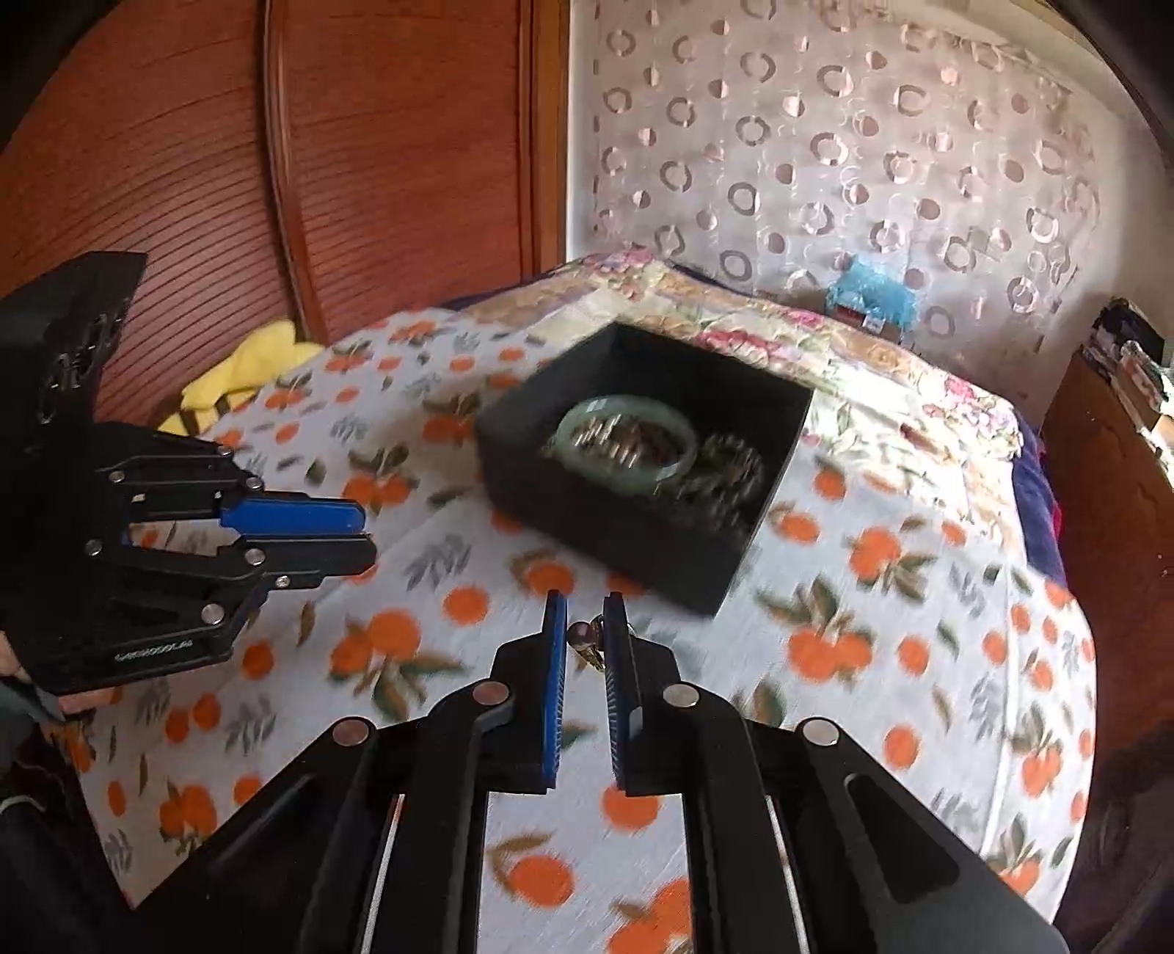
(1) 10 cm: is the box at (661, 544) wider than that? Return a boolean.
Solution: true
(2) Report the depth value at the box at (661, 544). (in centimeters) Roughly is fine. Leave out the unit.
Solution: 17
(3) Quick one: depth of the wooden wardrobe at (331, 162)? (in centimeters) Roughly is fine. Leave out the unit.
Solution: 59
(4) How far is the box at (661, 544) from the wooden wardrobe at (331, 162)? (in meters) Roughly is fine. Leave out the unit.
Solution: 0.95
